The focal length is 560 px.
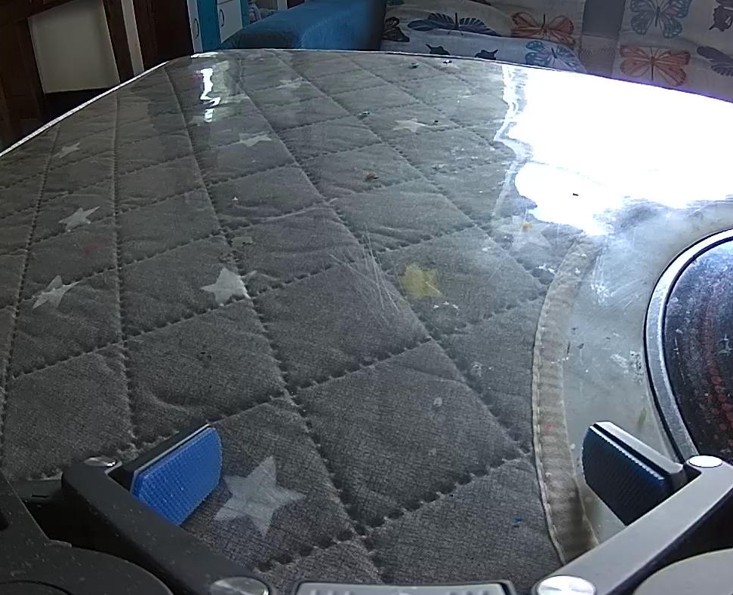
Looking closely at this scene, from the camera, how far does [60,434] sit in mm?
171

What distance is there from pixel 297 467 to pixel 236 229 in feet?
0.464

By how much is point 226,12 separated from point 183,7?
82.2 cm

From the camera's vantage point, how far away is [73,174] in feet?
1.127

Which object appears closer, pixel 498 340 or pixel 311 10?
pixel 498 340

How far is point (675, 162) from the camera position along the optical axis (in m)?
0.307

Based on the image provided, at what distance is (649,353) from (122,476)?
17.7cm

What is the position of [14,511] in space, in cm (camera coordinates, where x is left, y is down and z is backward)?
(5.7, 3.4, -7.2)

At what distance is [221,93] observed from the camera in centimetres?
44.6

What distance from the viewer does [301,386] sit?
0.607 ft

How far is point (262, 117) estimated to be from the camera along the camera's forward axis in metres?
0.387

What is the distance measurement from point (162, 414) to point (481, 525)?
108 millimetres

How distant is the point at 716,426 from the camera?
15.9cm

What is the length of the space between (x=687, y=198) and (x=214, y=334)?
0.252 m

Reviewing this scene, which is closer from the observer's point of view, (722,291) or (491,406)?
(491,406)

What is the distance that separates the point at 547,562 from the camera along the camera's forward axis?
5.08 inches

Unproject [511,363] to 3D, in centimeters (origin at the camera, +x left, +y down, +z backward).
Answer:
(-4.9, 2.2, -18.7)

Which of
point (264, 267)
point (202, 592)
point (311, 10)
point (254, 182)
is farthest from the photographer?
point (311, 10)

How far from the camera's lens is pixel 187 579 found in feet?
0.211

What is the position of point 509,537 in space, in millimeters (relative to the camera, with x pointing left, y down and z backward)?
(-37, 64, -137)

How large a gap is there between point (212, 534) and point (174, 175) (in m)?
0.240

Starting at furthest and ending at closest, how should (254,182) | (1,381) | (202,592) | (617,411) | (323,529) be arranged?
(254,182) → (1,381) → (617,411) → (323,529) → (202,592)

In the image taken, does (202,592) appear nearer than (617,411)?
Yes
